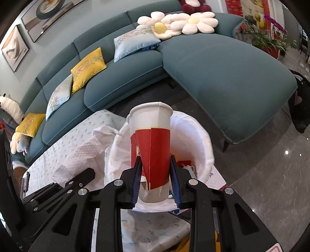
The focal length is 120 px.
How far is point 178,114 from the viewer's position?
0.303m

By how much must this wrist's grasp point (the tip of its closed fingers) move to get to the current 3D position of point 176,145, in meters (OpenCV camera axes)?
(0.071, 0.014, 0.283)

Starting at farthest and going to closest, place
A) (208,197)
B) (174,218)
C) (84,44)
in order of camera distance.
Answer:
(84,44) → (174,218) → (208,197)

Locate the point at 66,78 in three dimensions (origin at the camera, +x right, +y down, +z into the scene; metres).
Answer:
(-0.976, -0.564, 0.959)

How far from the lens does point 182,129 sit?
1.096 feet

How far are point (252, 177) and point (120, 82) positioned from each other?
3.539ft

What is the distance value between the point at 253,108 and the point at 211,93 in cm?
18.8

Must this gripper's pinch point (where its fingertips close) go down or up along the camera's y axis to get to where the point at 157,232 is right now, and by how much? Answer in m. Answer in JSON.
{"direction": "down", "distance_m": 0.238}

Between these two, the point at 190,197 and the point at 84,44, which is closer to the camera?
the point at 190,197

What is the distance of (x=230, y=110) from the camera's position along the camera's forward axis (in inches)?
14.65

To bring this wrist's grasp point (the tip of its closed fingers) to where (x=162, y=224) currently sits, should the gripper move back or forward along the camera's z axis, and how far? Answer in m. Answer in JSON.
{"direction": "forward", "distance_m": 0.143}

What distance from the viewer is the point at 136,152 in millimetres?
123

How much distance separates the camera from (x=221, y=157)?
2.067 feet

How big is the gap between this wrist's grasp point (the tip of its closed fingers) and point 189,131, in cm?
20.8

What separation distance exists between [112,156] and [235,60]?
697 millimetres

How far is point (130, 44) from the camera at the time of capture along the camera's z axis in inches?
31.69

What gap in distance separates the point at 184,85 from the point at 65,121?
0.980 metres

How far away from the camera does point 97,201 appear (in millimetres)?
62

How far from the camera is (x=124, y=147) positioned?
0.324 m

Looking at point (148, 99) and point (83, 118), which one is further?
point (148, 99)

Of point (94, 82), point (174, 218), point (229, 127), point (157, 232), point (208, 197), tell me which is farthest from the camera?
point (94, 82)

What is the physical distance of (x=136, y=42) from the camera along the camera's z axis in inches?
31.19

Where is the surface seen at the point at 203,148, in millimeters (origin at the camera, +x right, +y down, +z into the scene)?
(104, 39, 244)

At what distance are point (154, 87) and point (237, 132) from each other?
0.965 metres

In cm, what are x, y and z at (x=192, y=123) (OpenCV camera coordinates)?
(8.8, -1.6, 27.7)

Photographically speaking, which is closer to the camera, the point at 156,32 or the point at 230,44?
the point at 230,44

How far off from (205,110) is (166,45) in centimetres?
68.6
